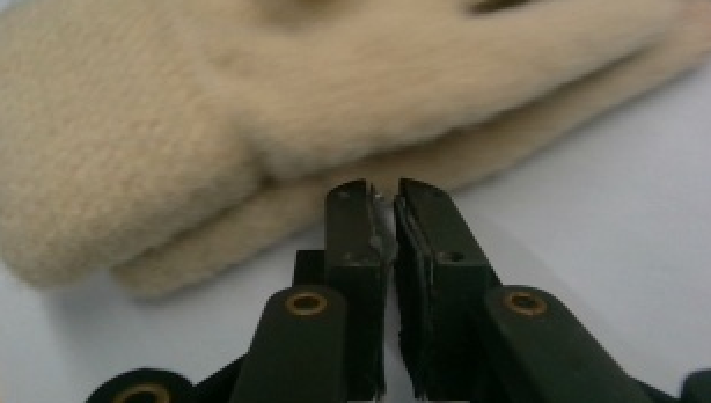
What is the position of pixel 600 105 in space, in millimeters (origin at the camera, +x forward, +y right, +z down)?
(109, 53, -21)

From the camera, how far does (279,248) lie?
105 millimetres

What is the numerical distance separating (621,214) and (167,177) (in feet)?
0.333

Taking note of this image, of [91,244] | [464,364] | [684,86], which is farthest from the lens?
[684,86]

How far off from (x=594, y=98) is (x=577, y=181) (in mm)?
19

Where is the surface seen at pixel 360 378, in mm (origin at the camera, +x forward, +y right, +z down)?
(75, 1, 26)

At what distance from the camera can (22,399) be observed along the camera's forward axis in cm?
11.4

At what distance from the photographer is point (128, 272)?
0.099 meters

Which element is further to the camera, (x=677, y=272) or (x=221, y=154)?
(x=677, y=272)

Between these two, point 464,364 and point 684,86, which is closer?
point 464,364

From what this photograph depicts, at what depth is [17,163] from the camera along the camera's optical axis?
93 millimetres

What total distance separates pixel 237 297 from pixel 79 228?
0.034m

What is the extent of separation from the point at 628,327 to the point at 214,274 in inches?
3.43

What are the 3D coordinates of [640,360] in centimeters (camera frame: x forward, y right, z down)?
(10.4, 5.8, 3.2)

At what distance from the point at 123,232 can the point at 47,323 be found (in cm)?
5.4

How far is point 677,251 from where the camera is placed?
0.114 meters

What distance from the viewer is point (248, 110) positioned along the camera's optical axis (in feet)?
0.282

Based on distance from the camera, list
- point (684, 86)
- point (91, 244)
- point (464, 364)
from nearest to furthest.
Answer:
point (464, 364)
point (91, 244)
point (684, 86)

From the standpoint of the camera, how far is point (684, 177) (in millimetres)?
122

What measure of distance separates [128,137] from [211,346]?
1.75 inches

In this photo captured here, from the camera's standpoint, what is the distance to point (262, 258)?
0.104m

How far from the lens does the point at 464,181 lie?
0.352 feet
